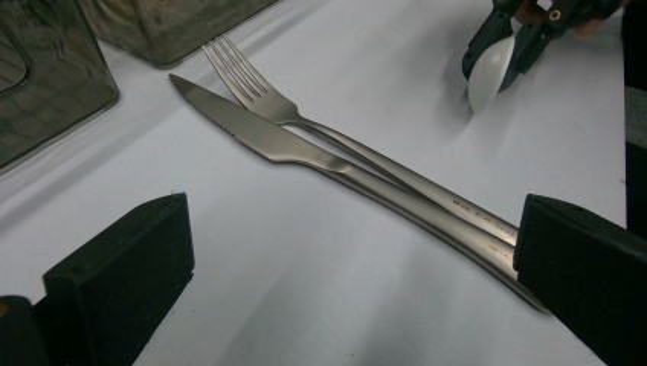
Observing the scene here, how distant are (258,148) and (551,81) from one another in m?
0.214

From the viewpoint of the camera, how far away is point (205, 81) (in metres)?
0.204

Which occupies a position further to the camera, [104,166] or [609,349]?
[104,166]

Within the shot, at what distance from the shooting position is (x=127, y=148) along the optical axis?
16.7cm

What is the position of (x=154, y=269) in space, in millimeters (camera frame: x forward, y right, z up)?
(72, -37, -19)

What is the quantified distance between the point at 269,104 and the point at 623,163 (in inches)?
8.09

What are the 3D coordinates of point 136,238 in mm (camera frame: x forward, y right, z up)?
(65, -37, -11)

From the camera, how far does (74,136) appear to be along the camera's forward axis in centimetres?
16.9

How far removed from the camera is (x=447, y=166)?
0.176 metres

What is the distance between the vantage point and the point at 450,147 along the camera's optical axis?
186mm

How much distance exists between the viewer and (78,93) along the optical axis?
6.52 inches

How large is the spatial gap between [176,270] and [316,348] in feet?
0.205

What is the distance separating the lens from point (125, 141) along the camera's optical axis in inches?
6.69

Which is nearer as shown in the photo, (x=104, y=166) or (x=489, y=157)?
(x=104, y=166)

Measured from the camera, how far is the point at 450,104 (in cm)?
21.0

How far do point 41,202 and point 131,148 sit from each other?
4.4 centimetres

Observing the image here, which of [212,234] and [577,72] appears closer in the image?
[212,234]

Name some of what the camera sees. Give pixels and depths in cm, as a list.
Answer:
- knife (305, 153): 16.9 cm
